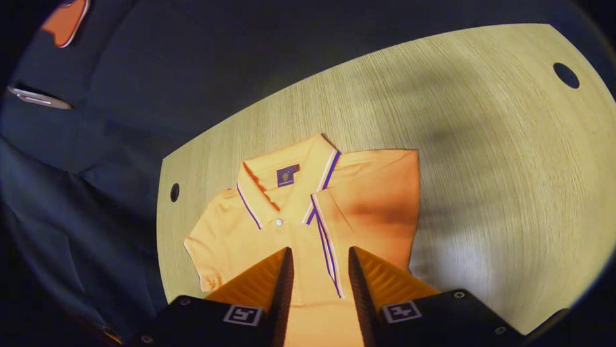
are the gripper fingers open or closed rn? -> open
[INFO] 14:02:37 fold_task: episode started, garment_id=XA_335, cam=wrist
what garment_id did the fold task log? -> The logged garment_id is XA_335.
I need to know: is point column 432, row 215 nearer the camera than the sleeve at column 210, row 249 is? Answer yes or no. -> yes
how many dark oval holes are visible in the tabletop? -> two
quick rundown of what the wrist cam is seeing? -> An orange polo shirt with white and purple trim is lying on a light wood-grain tabletop, with the gripper fingers in front of it at the bottom of the frame. The area around the table is covered in dark fabric. A pen-like object and part of a red-orange item show at the upper left.
